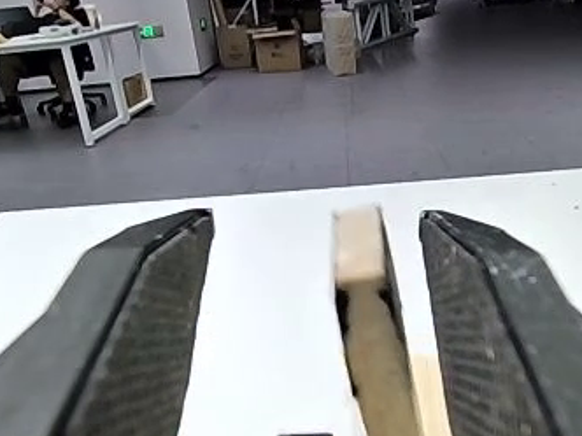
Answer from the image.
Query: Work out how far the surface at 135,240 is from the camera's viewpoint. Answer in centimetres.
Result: About 8.1 centimetres
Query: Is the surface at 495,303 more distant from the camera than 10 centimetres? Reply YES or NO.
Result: NO
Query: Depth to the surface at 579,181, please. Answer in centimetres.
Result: About 44.0 centimetres
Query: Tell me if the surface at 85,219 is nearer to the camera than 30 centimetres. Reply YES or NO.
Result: NO
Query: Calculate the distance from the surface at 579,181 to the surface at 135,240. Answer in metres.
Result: About 0.452 metres
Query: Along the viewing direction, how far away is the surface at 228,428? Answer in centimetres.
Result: About 24.9 centimetres
